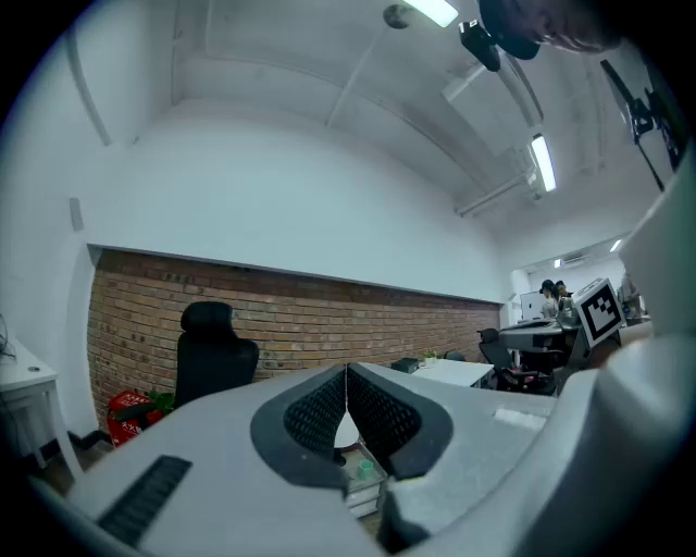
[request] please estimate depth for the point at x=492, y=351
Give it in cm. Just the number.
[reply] 136.0
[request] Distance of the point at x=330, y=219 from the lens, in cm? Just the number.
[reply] 119.2
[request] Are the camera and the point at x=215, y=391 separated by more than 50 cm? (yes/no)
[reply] Yes.
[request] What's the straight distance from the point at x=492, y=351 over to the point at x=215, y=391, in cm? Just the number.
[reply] 235.3
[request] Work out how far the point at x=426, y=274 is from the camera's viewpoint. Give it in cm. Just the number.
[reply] 154.4
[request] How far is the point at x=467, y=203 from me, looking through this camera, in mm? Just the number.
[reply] 2462
